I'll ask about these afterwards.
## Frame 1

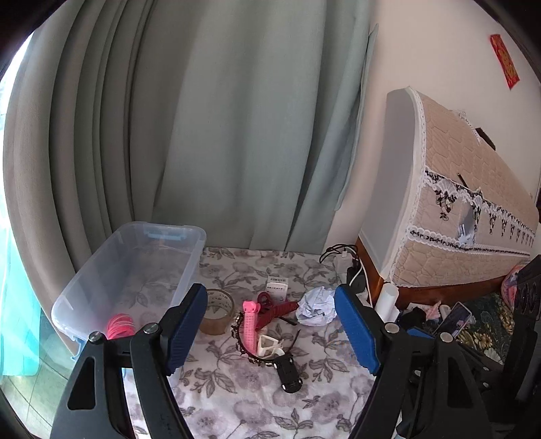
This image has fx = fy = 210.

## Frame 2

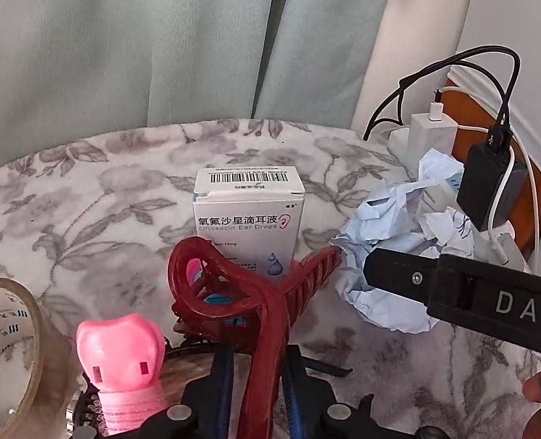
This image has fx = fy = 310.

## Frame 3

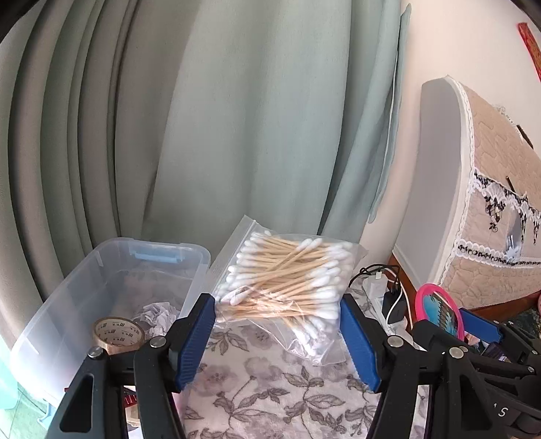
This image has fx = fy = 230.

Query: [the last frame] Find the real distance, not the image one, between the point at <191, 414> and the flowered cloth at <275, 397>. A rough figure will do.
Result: Roughly 5 in.
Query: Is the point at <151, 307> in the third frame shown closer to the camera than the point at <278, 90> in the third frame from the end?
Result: Yes.
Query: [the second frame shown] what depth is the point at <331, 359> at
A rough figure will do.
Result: Roughly 6 in.
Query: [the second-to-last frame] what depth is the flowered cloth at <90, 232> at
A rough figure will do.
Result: Roughly 8 in.
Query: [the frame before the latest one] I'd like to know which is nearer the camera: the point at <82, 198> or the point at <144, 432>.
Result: The point at <144, 432>.
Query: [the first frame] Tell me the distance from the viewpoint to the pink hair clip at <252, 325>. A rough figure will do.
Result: Roughly 14 in.
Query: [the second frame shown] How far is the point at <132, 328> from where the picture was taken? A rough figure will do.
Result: Roughly 3 in.
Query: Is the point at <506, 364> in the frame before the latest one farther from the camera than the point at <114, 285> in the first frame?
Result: No.
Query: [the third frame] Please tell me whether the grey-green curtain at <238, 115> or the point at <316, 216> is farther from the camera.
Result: The point at <316, 216>.
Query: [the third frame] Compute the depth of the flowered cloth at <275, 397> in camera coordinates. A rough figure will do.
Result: Roughly 10 in.
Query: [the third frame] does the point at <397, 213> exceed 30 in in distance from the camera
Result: No.
